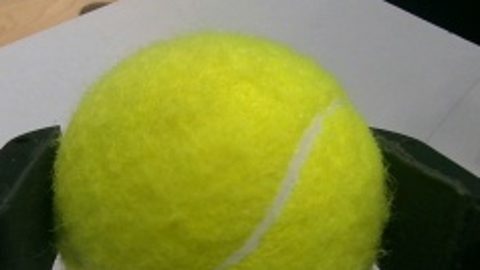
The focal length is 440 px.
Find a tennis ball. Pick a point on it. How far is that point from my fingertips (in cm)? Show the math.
Where the fingertips would meet: pixel (200, 176), depth ≈ 10.8 cm
Tennis ball: pixel (220, 208), depth ≈ 7.5 cm
Forward = object depth − fingertip depth = 7.5 − 10.8 = -3.3 cm
Right of the fingertips ≈ 0.2 cm
Down from the fingertips ≈ 0.7 cm
Distance = √(forward² + right² + down²) = √((-3.3)² + 0.2² + 0.7²) = 3.4 cm
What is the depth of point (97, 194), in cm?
8.3
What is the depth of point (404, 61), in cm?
42.0
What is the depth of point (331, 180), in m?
0.079
